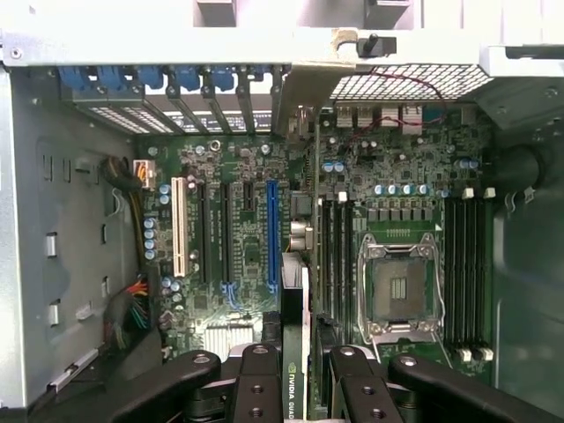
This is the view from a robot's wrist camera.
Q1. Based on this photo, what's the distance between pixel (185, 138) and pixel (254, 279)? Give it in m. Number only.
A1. 0.141

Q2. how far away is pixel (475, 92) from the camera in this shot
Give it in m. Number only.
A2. 0.251

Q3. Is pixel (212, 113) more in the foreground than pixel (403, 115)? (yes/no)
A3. Yes

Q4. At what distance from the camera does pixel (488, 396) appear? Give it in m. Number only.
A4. 0.082

